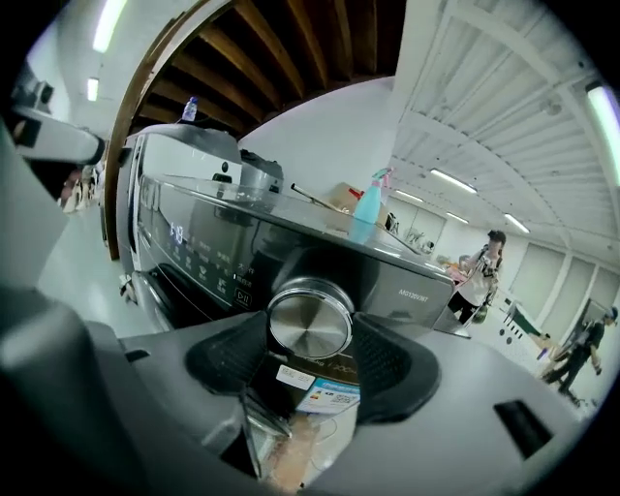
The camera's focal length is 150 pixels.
As seen in the photo, which lies farther from the camera: the surface at (409, 201) or the surface at (282, 298)? Tell me briefly.

Farther: the surface at (409, 201)

Let me know the depth of the surface at (322, 354). Tell me briefly.

Somewhere near 4.3 inches.

10 inches — is the surface at (223, 242) closer than that to the camera?

Yes.

What is the distance between the surface at (282, 298) and the surface at (223, 242), measured point to point? Tell me briefly.

About 2.9 inches.

How much is the distance from the surface at (197, 251) to the surface at (409, 201)? Tell me briefly.

Just about 269.4 inches.

Depth of the surface at (282, 368) from the viewer? Tell me briefly.

Maybe 5.2 inches.

Estimate the camera's range to the surface at (197, 251). Tell me briefly.

The camera is 5.1 inches from the surface at (197, 251).

